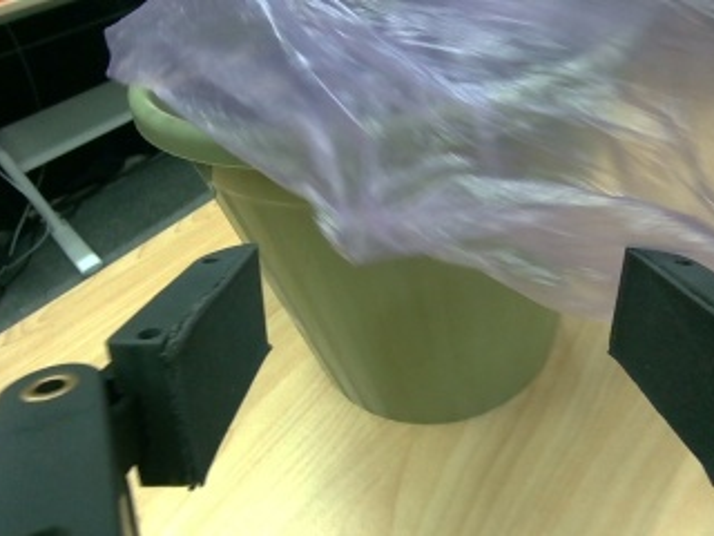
viewer distance to the surface at (661,336): 0.08 m
3D distance between the surface at (65,90) and the surface at (326,345): 1.99 m
the surface at (159,188) camera range: 1.96 m
nearer to lens (the surface at (326,345) / the surface at (65,90)): the surface at (326,345)
camera-to-surface at (175,251) distance: 0.46 m
range to the surface at (518,510): 0.23 m
measured depth of the surface at (304,144): 0.15 m
